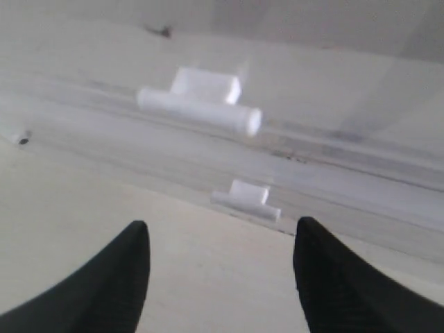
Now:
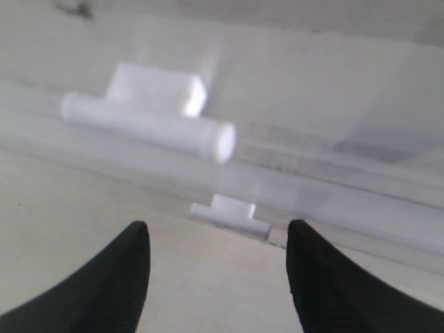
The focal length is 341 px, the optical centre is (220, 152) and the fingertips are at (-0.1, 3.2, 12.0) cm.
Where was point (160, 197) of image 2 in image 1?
[184, 188]
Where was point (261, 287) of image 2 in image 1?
[270, 268]
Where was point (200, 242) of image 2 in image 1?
[216, 228]
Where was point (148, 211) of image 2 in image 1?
[174, 200]
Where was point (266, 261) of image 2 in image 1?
[275, 245]
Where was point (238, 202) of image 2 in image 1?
[254, 188]
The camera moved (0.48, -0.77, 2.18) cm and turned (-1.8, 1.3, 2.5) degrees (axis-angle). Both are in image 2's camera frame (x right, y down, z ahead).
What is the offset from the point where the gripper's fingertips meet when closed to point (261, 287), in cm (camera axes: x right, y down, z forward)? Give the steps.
Same point in image 1: (270, 268)
Lens distortion: small
Corrected for the turn = (270, 268) rotated by (1.8, -1.3, -2.5) degrees = (266, 254)
Shift in y = 254 − 287 = -33 px
Pixels from centre = 254 − 152 = 102 px
Depth = (focal length × move down − pixels from centre × move ahead) / shift = (341 × (-0.77) − 102 × 2.18) / (-33) = (-262.57 − 222.36) / (-33) = -484.93 / (-33) = 14.7 cm
Right of the camera = (x − centre x) × depth / focal length = (261 − 220) × 14.7 / 341 = 1.8 cm
Down from the camera = (y − centre y) × depth / focal length = (287 − 152) × 14.7 / 341 = 5.8 cm
From the fingertips = (right, down, depth) − fingertips = (1.8, 5.8, 14.7) − (-0.1, 3.2, 12.0) = (1.9, 2.6, 2.7) cm
Between the fingers? no
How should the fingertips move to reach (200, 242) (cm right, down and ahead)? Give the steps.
Same point in image 1: (216, 228)
Lens distortion: small
Corrected for the turn = (216, 228) rotated by (1.8, -1.3, -2.5) degrees = (211, 217)
Shift in y = 217 − 242 = -25 px
Pixels from centre = 217 − 152 = 65 px
Depth = (focal length × move down − pixels from centre × move ahead) / shift = (341 × (-0.77) − 65 × 2.18) / (-25) = (-262.57 − 141.7) / (-25) = -404.27 / (-25) = 16.2 cm
Right of the camera = (x − centre x) × depth / focal length = (200 − 220) × 16.2 / 341 = -1.0 cm
Down from the camera = (y − centre y) × depth / focal length = (242 − 152) × 16.2 / 341 = 4.3 cm
From the fingertips = (right, down, depth) − fingertips = (-1.0, 4.3, 16.2) − (-0.1, 3.2, 12.0) = (-0.9, 1.1, 4.2) cm
Between the fingers? no
